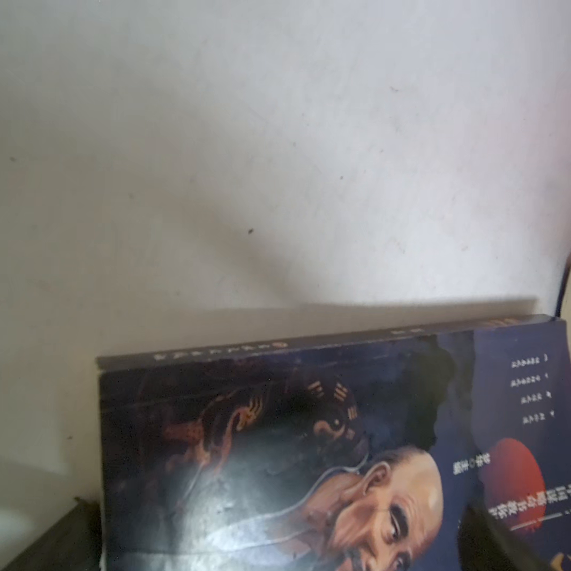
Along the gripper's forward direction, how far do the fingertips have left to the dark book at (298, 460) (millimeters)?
around 21 millimeters
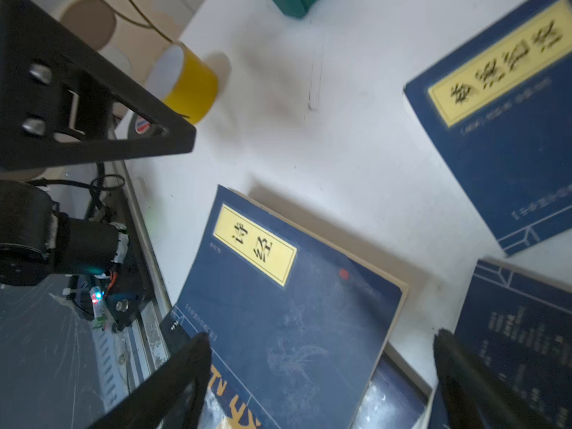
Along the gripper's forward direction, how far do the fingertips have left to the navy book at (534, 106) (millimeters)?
around 108 millimeters
